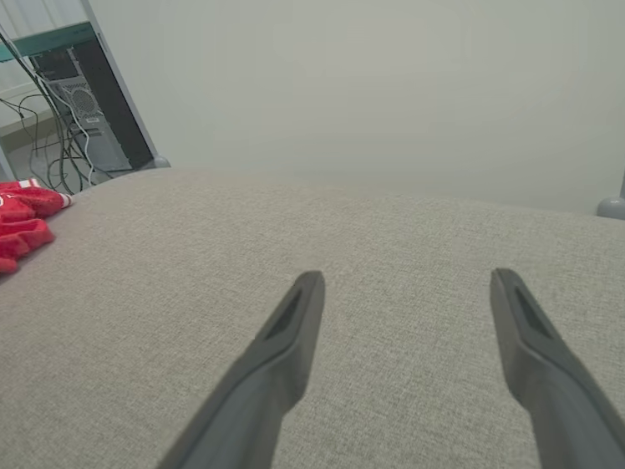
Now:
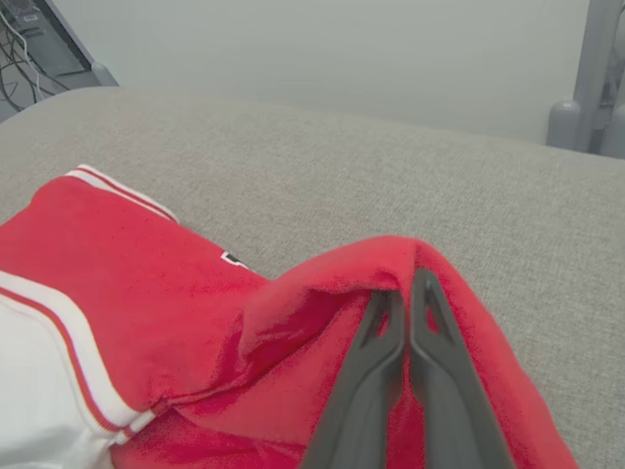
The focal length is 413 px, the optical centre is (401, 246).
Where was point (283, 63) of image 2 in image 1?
[342, 161]
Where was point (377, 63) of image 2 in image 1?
[433, 163]
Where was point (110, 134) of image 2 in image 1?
[206, 199]
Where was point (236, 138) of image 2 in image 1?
[335, 204]
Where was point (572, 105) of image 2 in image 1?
[620, 202]
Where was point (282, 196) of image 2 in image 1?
[397, 248]
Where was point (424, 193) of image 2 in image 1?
[538, 249]
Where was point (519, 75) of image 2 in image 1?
[568, 175]
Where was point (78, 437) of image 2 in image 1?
hidden
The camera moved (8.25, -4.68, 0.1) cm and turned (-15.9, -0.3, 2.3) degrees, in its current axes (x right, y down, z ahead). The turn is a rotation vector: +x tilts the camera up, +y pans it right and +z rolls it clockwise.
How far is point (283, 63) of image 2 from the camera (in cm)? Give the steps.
Match in image 1: (342, 161)
Lens distortion: small
Without the rotation = (342, 161) rotated by (15.9, 0.3, -2.3) degrees = (332, 34)
Parallax in x = 332 − 283 = 49 px
Pixels from centre = 332 − 401 = -69 px
Depth = (focal length × move right − pixels from centre × move ahead) / parallax = (413 × 8.25 − (-69) × 0.1) / 49 = (3407.25 − (-6.9)) / 49 = 3414.15 / 49 = 69.7 cm
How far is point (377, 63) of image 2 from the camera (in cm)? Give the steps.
Match in image 1: (433, 163)
Lens distortion: small
Without the rotation = (433, 163) rotated by (15.9, 0.3, -2.3) degrees = (432, 32)
Parallax in x = 432 − 377 = 55 px
Pixels from centre = 432 − 401 = 31 px
Depth = (focal length × move right − pixels from centre × move ahead) / parallax = (413 × 8.25 − 31 × 0.1) / 55 = (3407.25 − 3.1) / 55 = 3404.15 / 55 = 61.9 cm
